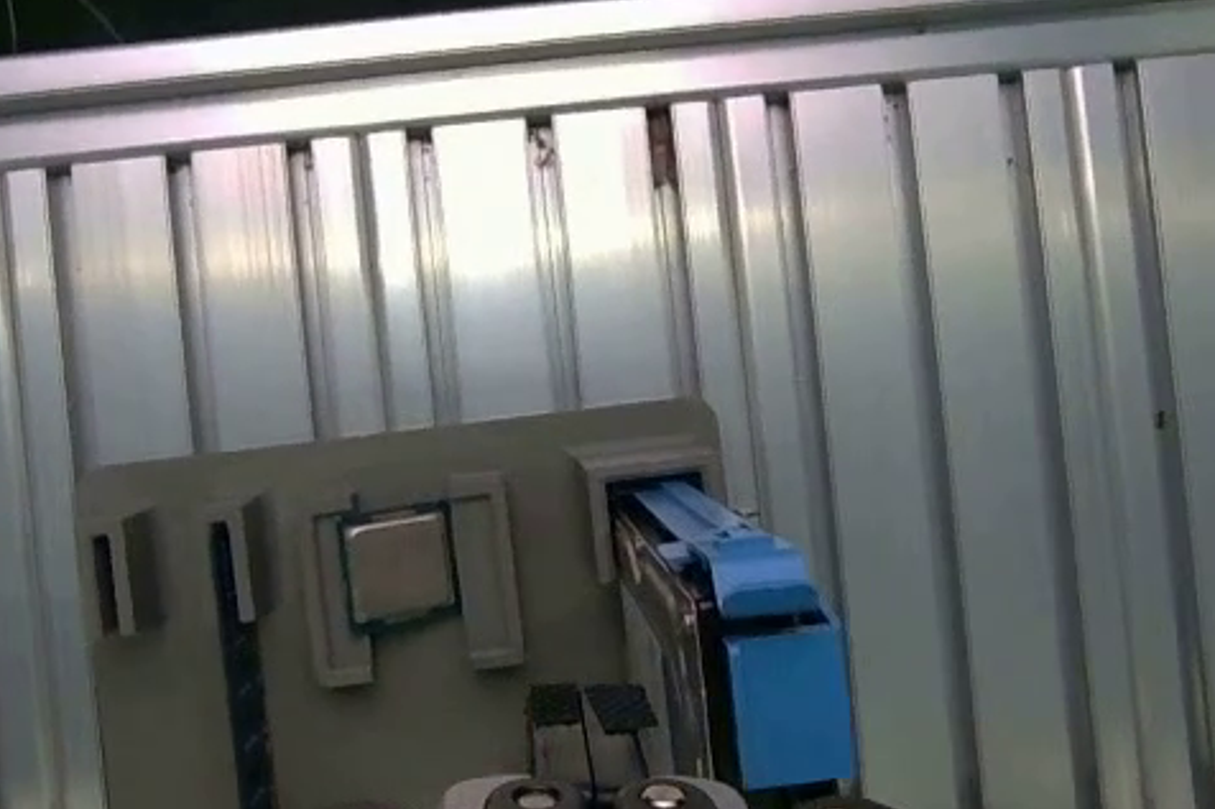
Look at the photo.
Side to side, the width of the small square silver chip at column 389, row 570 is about 3 centimetres.
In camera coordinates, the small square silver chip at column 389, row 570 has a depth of 31 centimetres.
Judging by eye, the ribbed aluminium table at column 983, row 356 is 34 centimetres from the camera.
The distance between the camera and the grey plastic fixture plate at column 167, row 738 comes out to 32 centimetres.
